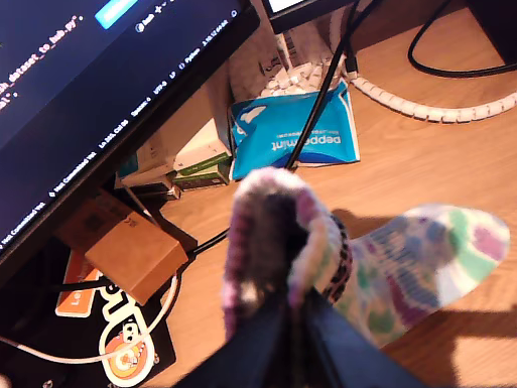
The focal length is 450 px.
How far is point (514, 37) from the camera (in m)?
0.400
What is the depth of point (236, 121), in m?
0.431
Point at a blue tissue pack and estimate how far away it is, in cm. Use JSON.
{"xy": [269, 124], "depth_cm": 40.6}
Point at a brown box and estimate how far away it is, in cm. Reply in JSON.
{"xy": [124, 245], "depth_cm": 36.9}
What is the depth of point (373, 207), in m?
0.382
